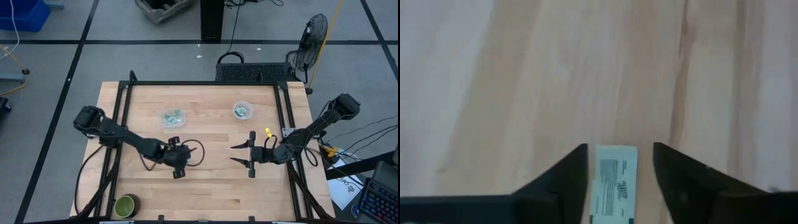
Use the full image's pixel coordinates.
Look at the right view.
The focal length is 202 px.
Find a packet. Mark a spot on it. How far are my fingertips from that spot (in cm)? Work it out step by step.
Where the fingertips would meet: at (619, 149), depth ~ 11.0 cm
Packet: at (616, 182), depth ~ 16.4 cm
Ahead = object depth - fingertip depth = 16.4 - 11.0 = 5.4 cm
Right of the fingertips ~ 0.3 cm
Down from the fingertips ~ 3.7 cm
Straight-line distance = sqrt(ahead**2 + right**2 + down**2) = sqrt(5.4**2 + 0.3**2 + 3.7**2) = 6.6 cm
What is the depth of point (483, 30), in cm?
20.7
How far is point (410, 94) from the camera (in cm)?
19.7
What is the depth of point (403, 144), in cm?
18.7
